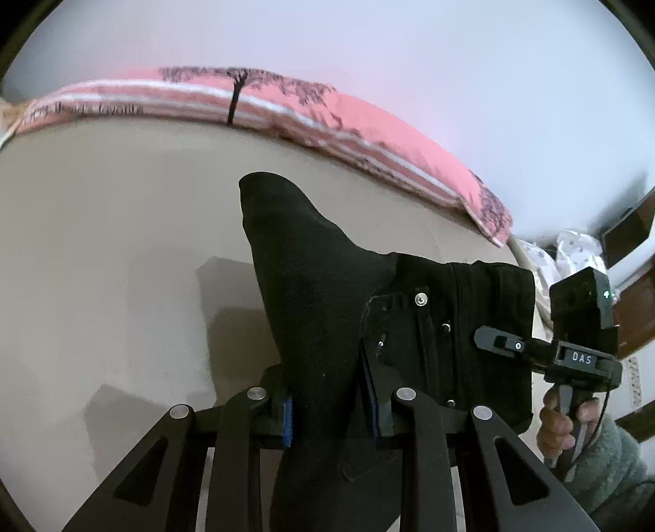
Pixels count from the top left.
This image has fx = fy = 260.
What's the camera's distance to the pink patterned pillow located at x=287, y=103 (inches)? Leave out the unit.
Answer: 10.5
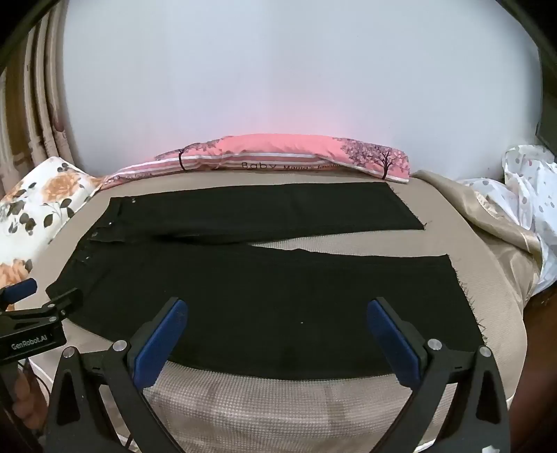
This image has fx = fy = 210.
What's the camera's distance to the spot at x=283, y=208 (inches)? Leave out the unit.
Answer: 17.1
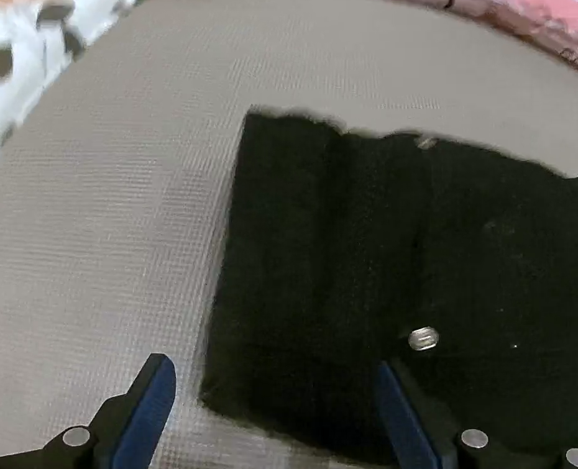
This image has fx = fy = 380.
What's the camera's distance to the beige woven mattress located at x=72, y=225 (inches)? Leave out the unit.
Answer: 8.4
